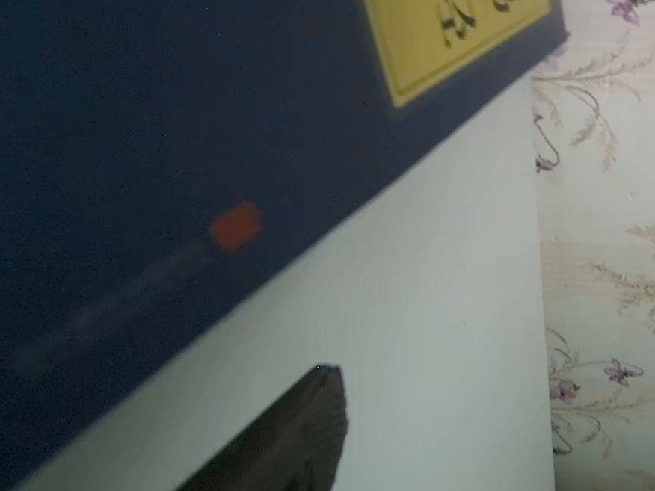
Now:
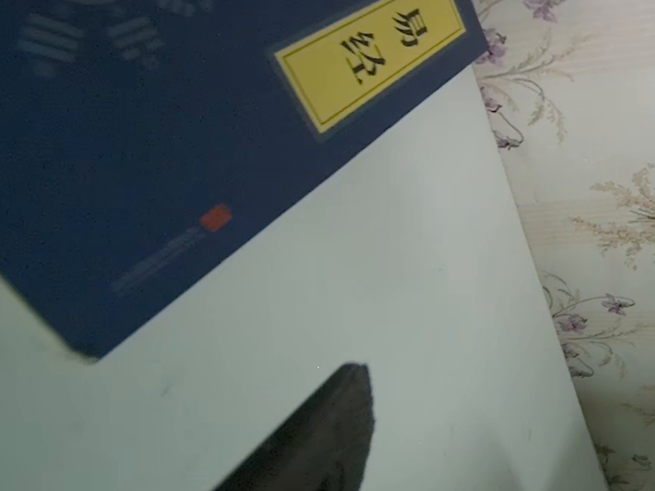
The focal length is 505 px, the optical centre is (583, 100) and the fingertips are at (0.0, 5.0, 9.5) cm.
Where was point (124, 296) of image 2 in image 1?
[37, 380]
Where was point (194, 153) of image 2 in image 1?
[220, 99]
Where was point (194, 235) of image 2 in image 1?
[195, 256]
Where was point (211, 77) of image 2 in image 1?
out of view
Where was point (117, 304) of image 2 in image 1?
[17, 399]
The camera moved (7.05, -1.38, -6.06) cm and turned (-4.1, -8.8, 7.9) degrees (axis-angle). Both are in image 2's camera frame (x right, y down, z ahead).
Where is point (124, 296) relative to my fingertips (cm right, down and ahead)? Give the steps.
In image 1: (37, 380)
Lens distortion: small
Without the rotation = (37, 380) rotated by (4.1, 8.8, -7.9) degrees = (230, 358)
Shift in x = 230 - 124 = 106 px
Pixels from centre = 230 - 583 = -353 px
Depth = (focal length * move right - pixels from centre * move ahead) / shift = (505 * 7.05 - (-353) * (-6.06)) / 106 = (3560.25 - 2139.18) / 106 = 1421.07 / 106 = 13.4 cm
Right of the camera: about -12.2 cm
Down from the camera: about 4.9 cm
From the fingertips = (right, down, depth) - fingertips = (-12.2, 4.9, 13.4) - (0.0, 5.0, 9.5) = (-12.2, -0.1, 3.9) cm
Is that point where the fingertips would close? no
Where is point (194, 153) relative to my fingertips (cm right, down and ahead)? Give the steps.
In image 1: (220, 99)
Lens distortion: small
Without the rotation = (220, 99) rotated by (4.1, 8.8, -7.9) degrees = (327, 105)
Shift in x = 327 - 194 = 133 px
Pixels from centre = 327 - 583 = -256 px
Depth = (focal length * move right - pixels from centre * move ahead) / shift = (505 * 7.05 - (-256) * (-6.06)) / 133 = (3560.25 - 1551.36) / 133 = 2008.89 / 133 = 15.1 cm
Right of the camera = (x - centre x) * depth / focal length = (194 - 583) * 15.1 / 505 = -11.6 cm
Down from the camera = (y - centre y) * depth / focal length = (153 - 100) * 15.1 / 505 = 1.6 cm
From the fingertips = (right, down, depth) - fingertips = (-11.6, 1.6, 15.1) - (0.0, 5.0, 9.5) = (-11.6, -3.4, 5.6) cm
Is that point where the fingertips would close? no
